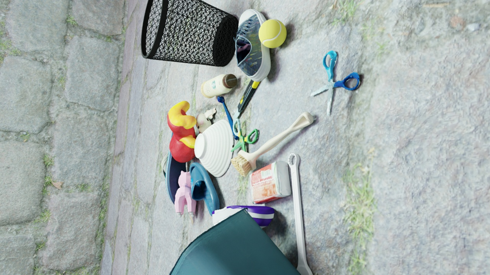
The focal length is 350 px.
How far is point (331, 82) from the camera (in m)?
0.656
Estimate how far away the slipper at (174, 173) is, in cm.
125.4
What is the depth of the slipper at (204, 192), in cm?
106.6
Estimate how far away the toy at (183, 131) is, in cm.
117.0
